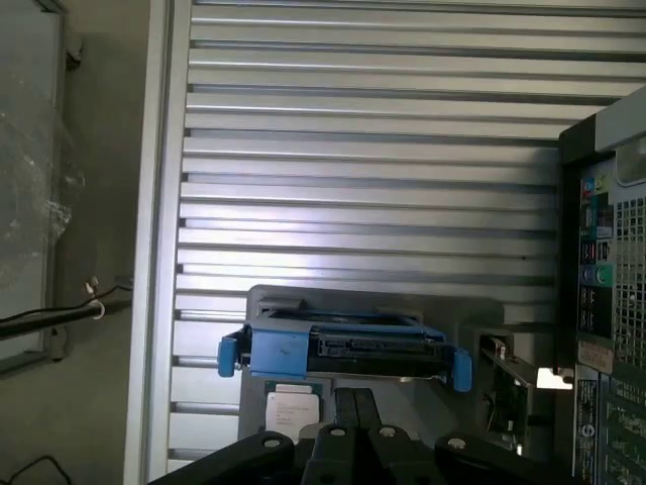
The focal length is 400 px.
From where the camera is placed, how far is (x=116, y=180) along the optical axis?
3.923 ft

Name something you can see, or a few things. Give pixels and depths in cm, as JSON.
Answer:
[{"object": "disk", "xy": [343, 348], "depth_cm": 18.2}]

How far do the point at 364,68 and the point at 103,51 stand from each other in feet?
4.03

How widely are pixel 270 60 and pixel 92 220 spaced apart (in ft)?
3.50

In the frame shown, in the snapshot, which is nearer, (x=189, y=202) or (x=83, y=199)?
(x=189, y=202)

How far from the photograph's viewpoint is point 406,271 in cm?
33.8

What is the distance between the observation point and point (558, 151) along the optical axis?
1.074 ft

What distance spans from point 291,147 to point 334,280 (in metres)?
0.12

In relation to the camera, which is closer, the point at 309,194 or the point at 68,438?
the point at 309,194

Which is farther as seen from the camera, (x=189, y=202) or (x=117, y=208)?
(x=117, y=208)

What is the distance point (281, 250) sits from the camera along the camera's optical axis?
0.34 meters

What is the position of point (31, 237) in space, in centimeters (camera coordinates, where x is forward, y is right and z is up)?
(104.6, -77.3, 2.5)

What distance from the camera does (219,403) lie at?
336mm

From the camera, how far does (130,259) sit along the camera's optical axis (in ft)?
3.88

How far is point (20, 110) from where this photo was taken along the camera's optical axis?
104.5cm

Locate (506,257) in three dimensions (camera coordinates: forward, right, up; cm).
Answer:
(33.9, 15.7, -0.9)

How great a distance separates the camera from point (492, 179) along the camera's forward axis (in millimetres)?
341

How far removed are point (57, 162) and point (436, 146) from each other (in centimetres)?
110.5
